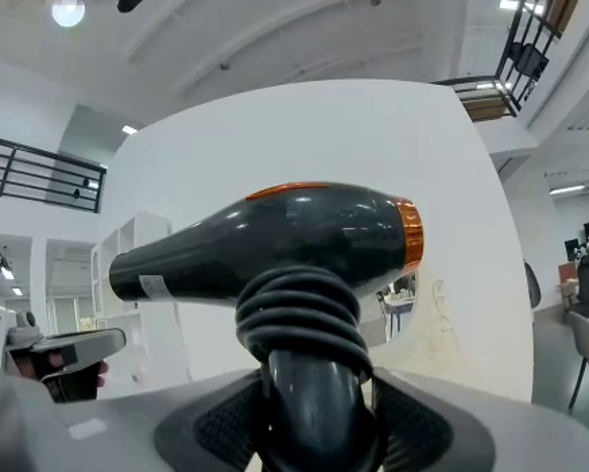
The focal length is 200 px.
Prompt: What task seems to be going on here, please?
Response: The gripper seems to be picking up or holding a hair dryer by its cord-wrapped handle.

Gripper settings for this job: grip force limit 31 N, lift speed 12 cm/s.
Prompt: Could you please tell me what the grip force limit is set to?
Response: The grip force limit is set to 31 N.

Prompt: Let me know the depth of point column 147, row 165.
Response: ~191.6 cm

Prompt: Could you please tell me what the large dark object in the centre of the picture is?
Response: It is a hair dryer with its cord wrapped around the handle.

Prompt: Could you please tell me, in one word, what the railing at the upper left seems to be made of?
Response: Metal

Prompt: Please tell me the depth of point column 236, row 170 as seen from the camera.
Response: ~114.9 cm

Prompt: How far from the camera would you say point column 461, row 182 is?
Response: ~64.2 cm

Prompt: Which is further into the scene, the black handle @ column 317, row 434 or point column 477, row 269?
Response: point column 477, row 269

